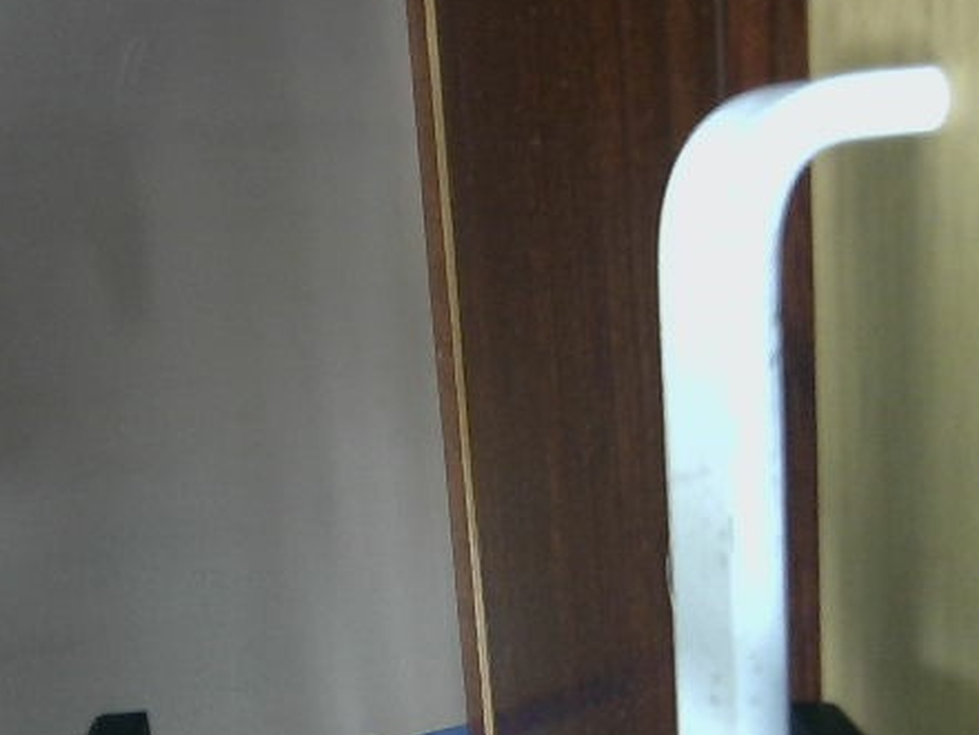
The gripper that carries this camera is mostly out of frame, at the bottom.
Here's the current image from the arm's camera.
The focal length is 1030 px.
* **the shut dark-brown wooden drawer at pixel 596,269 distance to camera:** 20.1 centimeters
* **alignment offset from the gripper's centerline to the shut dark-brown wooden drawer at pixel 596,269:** 2.9 centimeters to the right and 7.0 centimeters up
